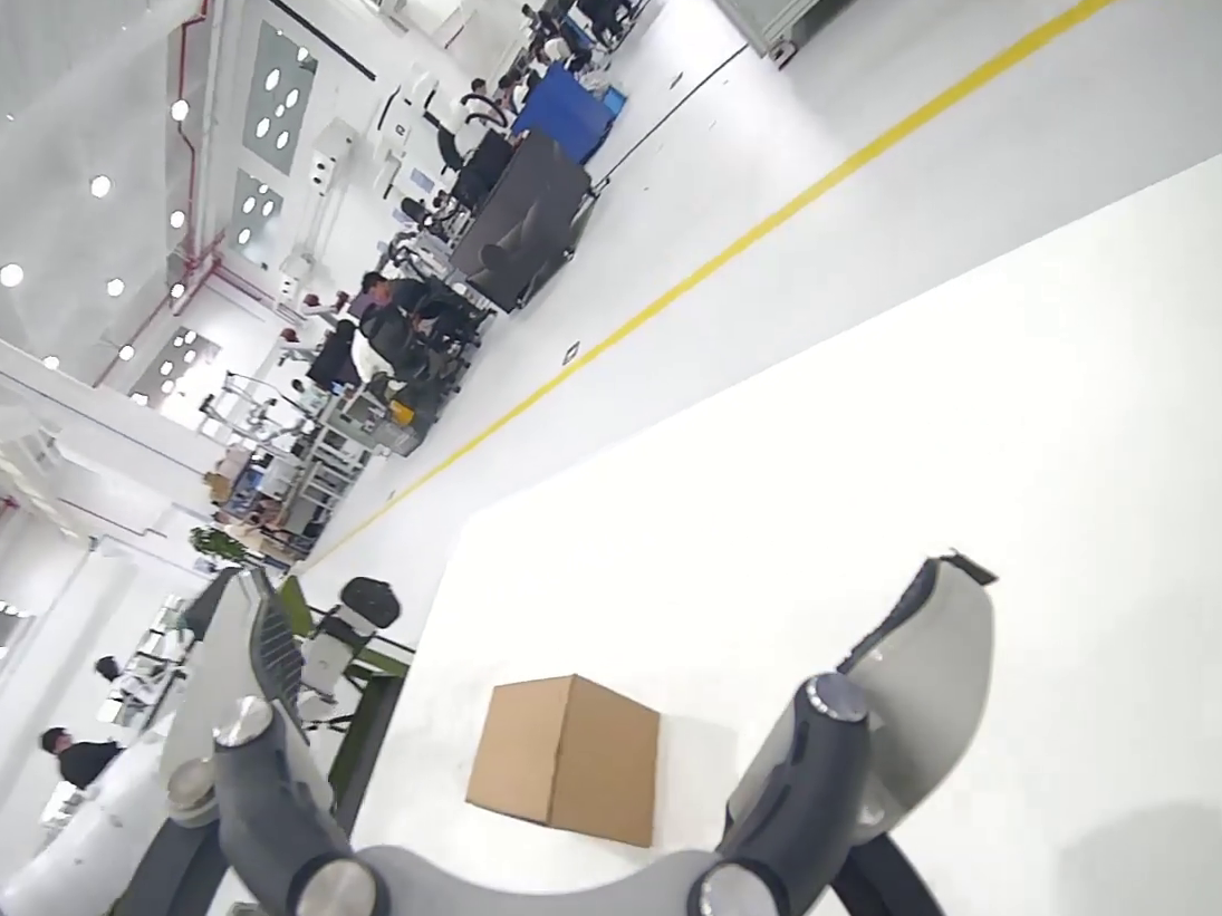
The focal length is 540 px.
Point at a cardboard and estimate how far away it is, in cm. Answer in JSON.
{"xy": [565, 749], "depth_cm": 29.7}
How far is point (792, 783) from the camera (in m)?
0.067
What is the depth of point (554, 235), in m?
3.241
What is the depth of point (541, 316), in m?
3.398
